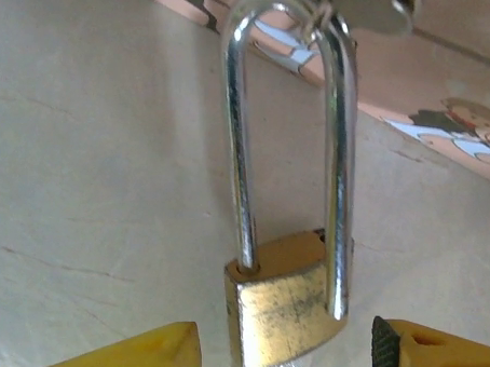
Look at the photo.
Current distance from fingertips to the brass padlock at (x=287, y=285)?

0.016 m

